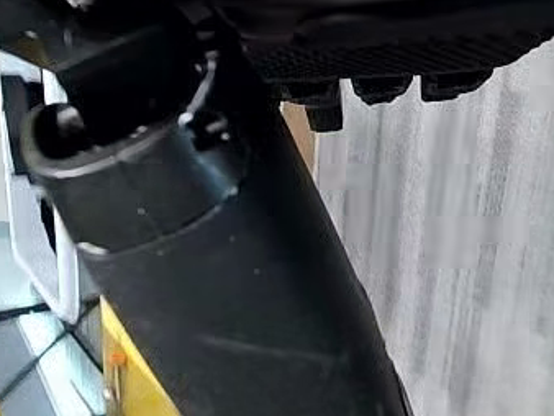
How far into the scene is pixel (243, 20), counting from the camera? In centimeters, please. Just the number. 6.8
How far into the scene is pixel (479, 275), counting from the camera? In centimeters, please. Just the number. 73.6
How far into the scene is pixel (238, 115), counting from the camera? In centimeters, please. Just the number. 6.6
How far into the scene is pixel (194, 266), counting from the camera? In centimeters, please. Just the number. 6.4
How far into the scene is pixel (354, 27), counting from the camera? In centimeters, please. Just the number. 7.2
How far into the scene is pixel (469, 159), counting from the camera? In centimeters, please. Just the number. 72.9
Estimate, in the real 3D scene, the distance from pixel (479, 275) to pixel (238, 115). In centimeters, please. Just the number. 74.9
